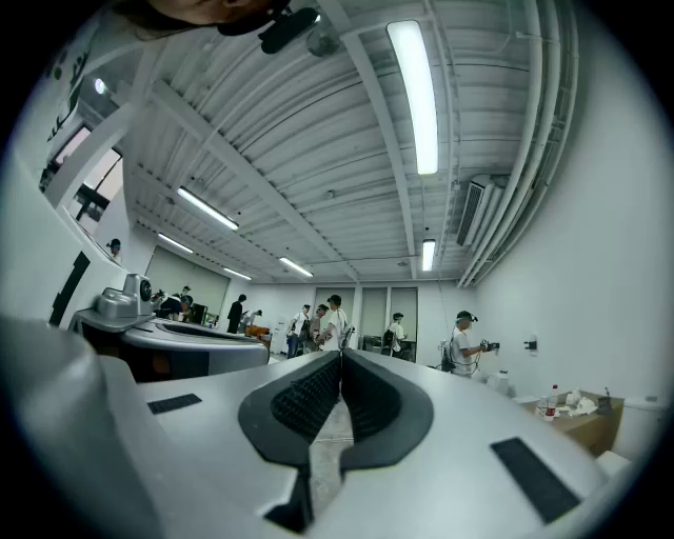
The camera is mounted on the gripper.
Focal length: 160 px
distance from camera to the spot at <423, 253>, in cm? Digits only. 260.1
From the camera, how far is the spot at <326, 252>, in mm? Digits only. 3430
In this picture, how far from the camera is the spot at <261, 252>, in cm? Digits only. 408.5
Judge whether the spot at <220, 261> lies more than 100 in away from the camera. yes
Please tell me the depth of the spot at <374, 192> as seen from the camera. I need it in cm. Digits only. 200.1
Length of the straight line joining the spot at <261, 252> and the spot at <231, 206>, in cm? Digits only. 171.8
